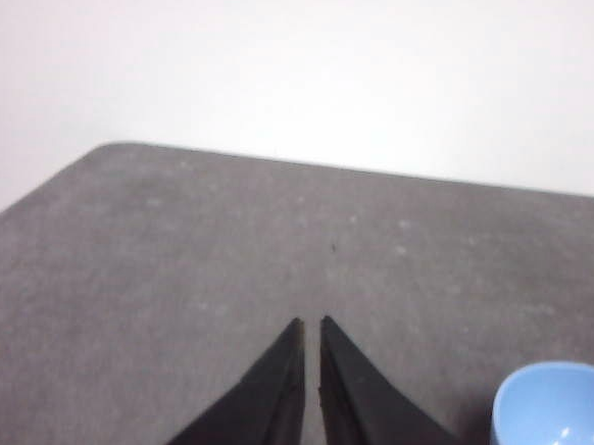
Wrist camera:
**Question:** Measure the spot at (395, 262) to the spot at (365, 186), straight line. (Unit: m)
**Answer:** The spot at (395, 262) and the spot at (365, 186) sit about 0.225 m from each other.

**Question:** Estimate the camera's range to the spot at (365, 186). (Unit: m)
**Answer:** The spot at (365, 186) is at a depth of 0.686 m.

**Question:** Depth reading at the spot at (310, 47), in m?
**Answer:** The distance between the lens and the spot at (310, 47) is 0.666 m.

**Question:** Next, the distance between the spot at (310, 47) and the spot at (145, 84). (Unit: m)
**Answer:** The distance separating the spot at (310, 47) and the spot at (145, 84) is roughly 0.251 m.

**Question:** From the spot at (412, 282), how far is the spot at (65, 116), in m?
**Answer:** Going straight from the spot at (412, 282) to the spot at (65, 116) covers 0.582 m.

